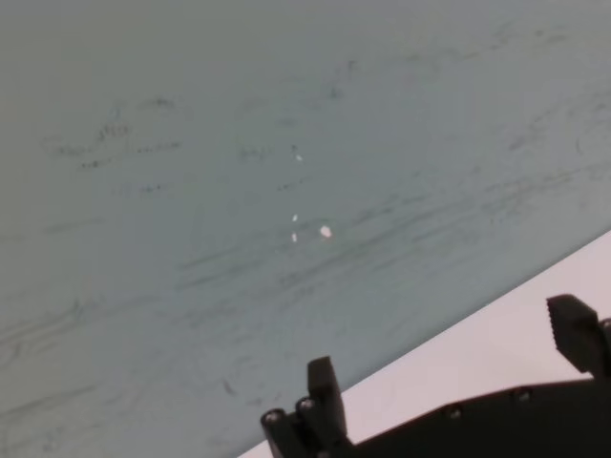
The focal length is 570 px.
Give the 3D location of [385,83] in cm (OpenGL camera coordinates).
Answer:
(5.5, 11.7, -43.2)

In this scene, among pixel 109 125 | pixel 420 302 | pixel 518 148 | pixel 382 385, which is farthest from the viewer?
pixel 518 148

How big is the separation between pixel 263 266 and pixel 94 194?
4.71 inches

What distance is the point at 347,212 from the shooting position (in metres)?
0.428

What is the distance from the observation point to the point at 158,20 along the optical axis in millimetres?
340

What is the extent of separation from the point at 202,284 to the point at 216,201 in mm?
55

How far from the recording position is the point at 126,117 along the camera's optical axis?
1.108 ft

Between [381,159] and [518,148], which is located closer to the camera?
[381,159]

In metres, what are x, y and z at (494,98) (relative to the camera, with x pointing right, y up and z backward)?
(0.156, 0.121, -0.496)

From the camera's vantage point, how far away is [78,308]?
0.336m

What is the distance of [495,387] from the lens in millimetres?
400

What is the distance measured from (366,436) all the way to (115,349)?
6.75 inches

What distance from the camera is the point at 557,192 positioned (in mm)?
556

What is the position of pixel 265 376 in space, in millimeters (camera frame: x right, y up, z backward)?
(-33, -97, -408)

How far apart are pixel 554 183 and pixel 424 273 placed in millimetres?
177

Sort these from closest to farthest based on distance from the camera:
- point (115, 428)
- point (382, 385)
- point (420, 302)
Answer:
point (115, 428) → point (382, 385) → point (420, 302)

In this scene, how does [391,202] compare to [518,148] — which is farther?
[518,148]

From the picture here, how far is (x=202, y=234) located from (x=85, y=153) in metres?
0.085

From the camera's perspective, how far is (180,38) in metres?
0.348

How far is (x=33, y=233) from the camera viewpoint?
0.319 m

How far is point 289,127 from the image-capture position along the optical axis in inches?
15.54

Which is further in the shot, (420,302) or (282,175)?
(420,302)

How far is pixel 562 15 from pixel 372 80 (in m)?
0.228
